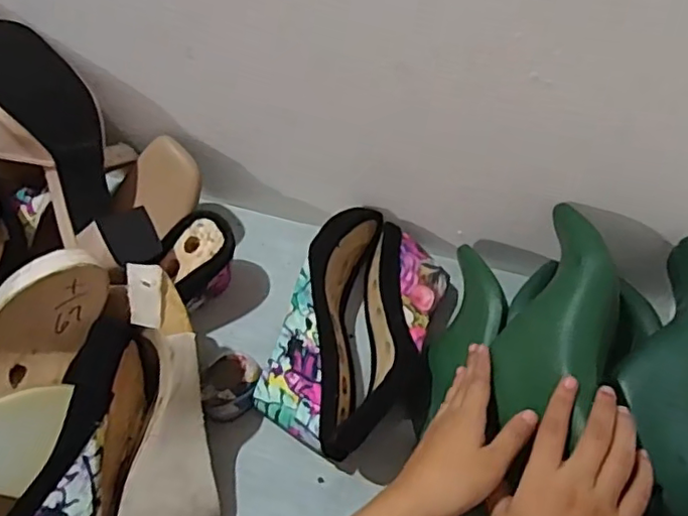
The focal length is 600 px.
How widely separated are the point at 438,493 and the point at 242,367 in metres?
0.224

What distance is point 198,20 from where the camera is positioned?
48.1 centimetres

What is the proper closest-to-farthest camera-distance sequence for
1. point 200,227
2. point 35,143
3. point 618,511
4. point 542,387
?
point 618,511 < point 542,387 < point 35,143 < point 200,227

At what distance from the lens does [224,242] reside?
0.563 m

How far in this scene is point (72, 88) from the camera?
0.525m

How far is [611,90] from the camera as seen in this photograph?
46.1cm

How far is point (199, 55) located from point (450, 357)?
339mm

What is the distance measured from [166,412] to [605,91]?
419 millimetres

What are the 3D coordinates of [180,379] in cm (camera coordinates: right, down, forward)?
(-12.5, 9.3, 46.4)

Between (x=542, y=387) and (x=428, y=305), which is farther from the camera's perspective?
(x=428, y=305)

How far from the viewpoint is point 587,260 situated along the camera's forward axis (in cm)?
47.1

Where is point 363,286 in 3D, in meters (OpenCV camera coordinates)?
(0.020, 0.030, 0.620)

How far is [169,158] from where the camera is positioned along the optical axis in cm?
57.5

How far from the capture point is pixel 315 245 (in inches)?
22.00

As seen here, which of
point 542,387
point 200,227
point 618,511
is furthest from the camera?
point 200,227

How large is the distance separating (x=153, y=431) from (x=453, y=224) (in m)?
0.332

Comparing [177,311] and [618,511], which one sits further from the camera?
[177,311]

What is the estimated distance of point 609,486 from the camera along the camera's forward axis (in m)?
0.382

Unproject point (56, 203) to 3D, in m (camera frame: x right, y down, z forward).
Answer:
(-0.249, -0.048, 0.529)

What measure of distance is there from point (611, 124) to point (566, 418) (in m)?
0.237

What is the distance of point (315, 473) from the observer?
1.734 ft

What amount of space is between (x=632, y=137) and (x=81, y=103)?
18.27 inches

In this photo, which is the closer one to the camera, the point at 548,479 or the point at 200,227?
the point at 548,479
